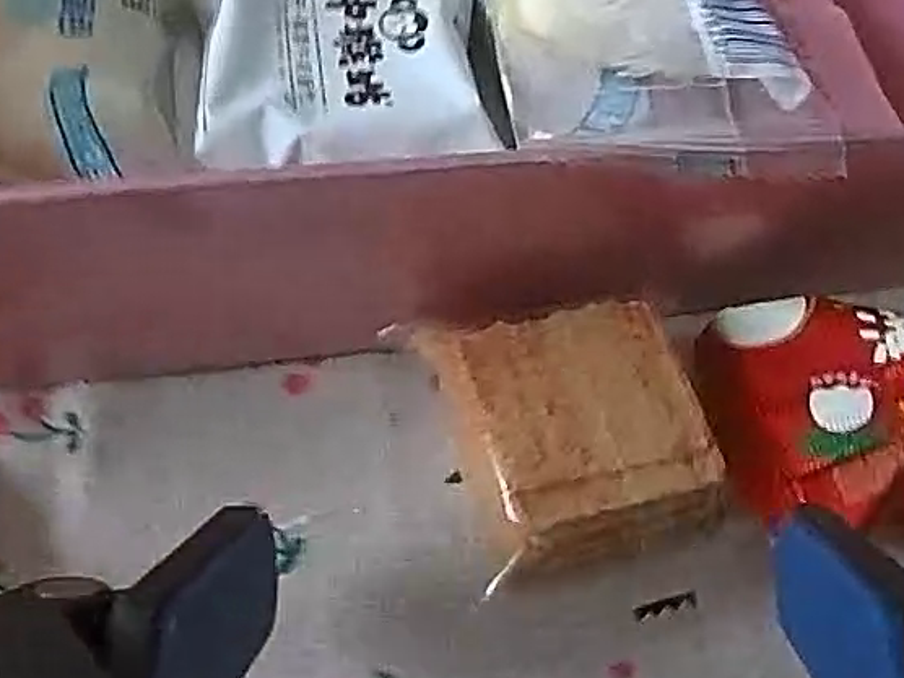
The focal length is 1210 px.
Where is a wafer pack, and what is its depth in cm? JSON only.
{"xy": [576, 426], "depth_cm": 17.7}
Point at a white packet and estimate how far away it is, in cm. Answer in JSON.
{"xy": [340, 44], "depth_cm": 21.6}
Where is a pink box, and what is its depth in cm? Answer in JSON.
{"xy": [145, 280], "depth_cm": 16.8}
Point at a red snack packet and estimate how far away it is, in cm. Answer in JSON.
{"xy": [893, 418], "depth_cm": 18.7}
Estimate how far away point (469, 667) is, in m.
0.17
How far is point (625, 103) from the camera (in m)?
0.19
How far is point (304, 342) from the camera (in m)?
0.19
